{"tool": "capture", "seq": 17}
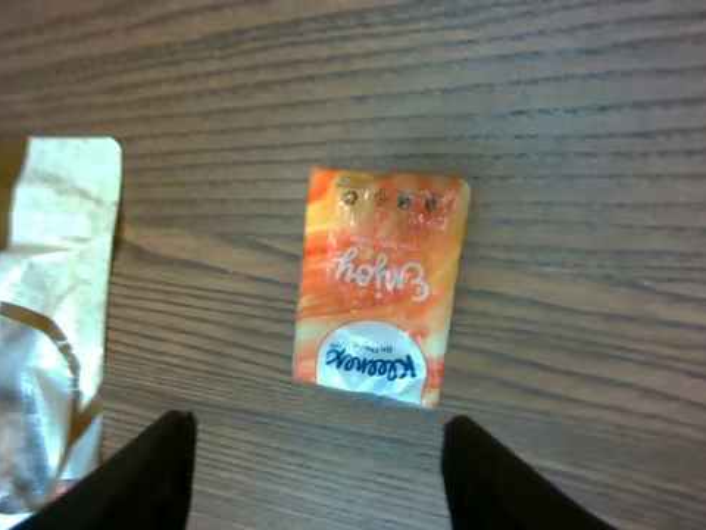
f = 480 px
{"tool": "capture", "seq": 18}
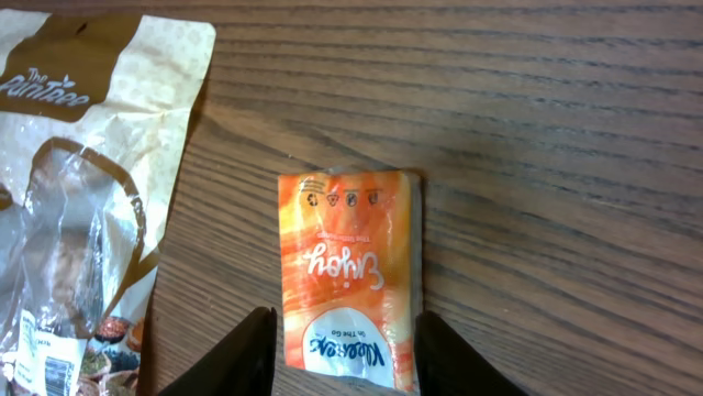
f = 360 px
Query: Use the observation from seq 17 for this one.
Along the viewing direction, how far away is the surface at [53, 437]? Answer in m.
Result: 0.200m
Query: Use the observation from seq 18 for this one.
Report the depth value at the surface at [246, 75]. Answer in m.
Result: 0.164m
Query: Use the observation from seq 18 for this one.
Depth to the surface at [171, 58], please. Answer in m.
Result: 0.169m
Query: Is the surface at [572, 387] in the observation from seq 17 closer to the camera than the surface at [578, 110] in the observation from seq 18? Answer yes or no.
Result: no
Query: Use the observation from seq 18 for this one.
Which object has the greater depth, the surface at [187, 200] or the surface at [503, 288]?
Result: the surface at [187, 200]
